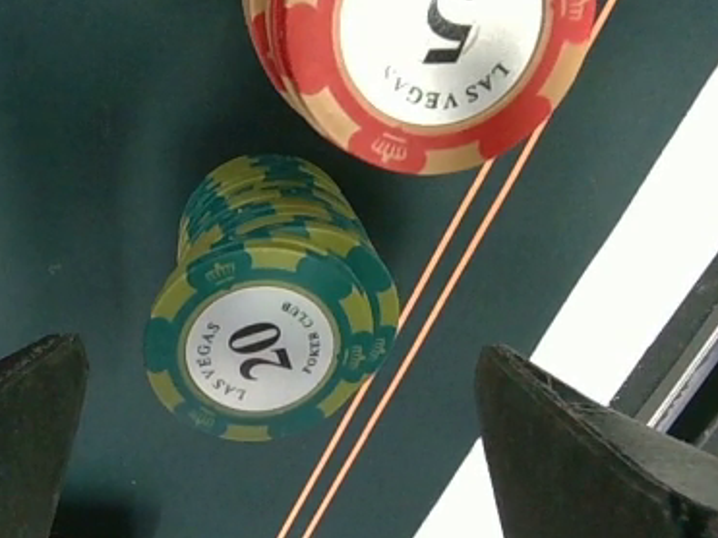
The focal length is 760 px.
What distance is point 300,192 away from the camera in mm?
148

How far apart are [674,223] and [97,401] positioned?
154mm

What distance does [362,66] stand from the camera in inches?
3.74

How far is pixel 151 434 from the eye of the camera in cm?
19.5

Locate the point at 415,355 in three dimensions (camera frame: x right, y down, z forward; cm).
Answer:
(1.4, 2.3, 20.1)

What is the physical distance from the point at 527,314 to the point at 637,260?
0.104ft

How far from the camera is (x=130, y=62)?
151mm

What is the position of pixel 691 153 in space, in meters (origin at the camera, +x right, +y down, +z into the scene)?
(0.081, -0.028, 0.192)

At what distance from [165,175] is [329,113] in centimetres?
7.7

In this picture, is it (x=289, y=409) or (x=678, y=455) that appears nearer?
(x=678, y=455)

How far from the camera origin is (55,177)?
15.8 centimetres

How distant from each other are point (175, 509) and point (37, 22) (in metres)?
0.133

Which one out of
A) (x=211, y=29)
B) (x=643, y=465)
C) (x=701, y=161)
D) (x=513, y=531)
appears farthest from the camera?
(x=701, y=161)

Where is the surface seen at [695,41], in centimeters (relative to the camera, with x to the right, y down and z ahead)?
(7.6, -5.2, 17.7)

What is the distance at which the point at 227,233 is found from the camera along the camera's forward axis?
133 millimetres

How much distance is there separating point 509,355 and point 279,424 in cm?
4.4

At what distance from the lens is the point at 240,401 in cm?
13.5

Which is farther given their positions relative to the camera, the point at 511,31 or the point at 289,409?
the point at 289,409

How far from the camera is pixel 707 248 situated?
0.682 ft

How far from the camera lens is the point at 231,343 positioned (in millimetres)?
129

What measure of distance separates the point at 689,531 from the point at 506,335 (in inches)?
5.31

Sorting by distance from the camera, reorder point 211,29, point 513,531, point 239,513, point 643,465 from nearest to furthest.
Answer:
1. point 643,465
2. point 513,531
3. point 211,29
4. point 239,513

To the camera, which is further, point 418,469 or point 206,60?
point 418,469
